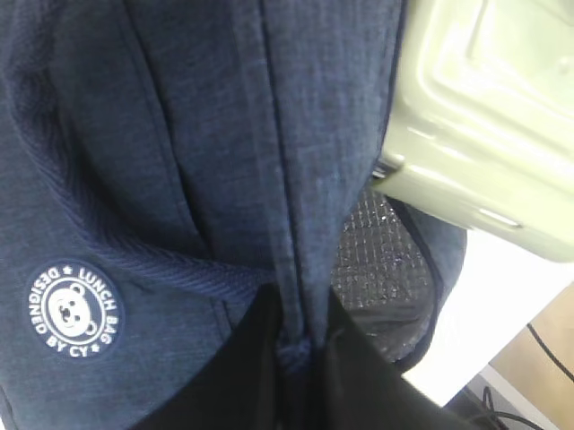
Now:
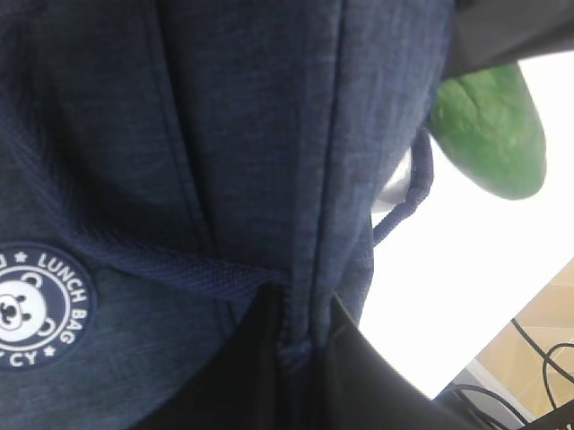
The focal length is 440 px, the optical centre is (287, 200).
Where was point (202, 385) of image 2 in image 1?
on the gripper
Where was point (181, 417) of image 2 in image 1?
on the gripper
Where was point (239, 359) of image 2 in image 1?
on the gripper
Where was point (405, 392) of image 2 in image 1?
on the gripper
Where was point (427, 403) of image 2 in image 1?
on the gripper
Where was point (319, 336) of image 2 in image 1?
on the gripper
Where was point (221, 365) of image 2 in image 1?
on the gripper
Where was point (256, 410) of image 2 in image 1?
on the gripper
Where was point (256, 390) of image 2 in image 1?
on the gripper
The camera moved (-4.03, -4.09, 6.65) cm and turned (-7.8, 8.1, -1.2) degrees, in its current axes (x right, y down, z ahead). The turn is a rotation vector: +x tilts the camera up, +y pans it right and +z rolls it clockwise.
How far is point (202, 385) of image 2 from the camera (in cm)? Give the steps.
Match in image 1: it moves with the camera, so can't triangulate
Estimated depth ≈ 7.2 cm
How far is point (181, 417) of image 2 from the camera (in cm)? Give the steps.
Match in image 1: it moves with the camera, so can't triangulate
Estimated depth ≈ 6.4 cm
